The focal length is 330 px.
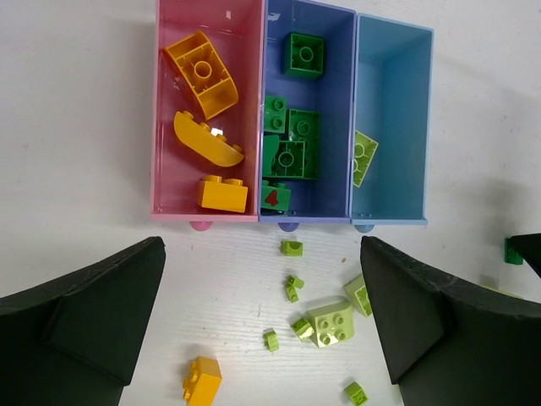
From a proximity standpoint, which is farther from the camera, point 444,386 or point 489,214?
point 489,214

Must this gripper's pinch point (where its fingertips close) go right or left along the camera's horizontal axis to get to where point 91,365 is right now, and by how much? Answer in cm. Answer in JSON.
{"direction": "left", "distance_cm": 4.5}

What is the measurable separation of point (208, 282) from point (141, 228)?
0.08 metres

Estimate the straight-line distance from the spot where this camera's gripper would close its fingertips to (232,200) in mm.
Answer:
97

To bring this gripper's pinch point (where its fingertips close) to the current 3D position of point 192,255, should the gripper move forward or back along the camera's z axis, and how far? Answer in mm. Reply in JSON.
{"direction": "forward", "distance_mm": 150}

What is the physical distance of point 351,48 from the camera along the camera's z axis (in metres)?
0.26

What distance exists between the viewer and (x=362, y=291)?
32.7 centimetres

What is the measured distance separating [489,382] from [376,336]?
320 mm

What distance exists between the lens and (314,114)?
1.021ft

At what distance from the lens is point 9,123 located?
255 mm

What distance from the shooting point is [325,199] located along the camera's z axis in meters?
0.30

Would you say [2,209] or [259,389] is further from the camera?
[259,389]

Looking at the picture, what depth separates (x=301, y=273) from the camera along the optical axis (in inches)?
13.01

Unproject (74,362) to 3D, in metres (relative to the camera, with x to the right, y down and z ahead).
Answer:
(-0.051, 0.040, 0.085)

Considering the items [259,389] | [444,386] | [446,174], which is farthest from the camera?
[446,174]

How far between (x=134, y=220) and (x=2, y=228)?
9.7 cm

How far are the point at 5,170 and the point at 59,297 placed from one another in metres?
0.24

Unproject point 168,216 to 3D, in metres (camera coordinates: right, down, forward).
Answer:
(-0.070, 0.006, 0.221)

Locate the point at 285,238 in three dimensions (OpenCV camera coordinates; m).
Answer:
(0.012, 0.030, 0.324)

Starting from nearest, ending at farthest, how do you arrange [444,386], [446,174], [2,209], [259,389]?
[444,386] → [2,209] → [259,389] → [446,174]

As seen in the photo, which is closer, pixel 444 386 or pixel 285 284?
pixel 444 386

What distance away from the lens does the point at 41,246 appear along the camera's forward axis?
26.4cm

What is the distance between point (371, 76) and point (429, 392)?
318 mm

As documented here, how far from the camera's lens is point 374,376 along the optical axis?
36.1 cm

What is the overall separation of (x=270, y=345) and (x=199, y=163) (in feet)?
0.60

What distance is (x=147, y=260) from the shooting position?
133 mm

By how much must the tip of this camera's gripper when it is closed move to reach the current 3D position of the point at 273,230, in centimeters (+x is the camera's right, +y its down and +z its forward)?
(0.6, 0.6, 17.1)
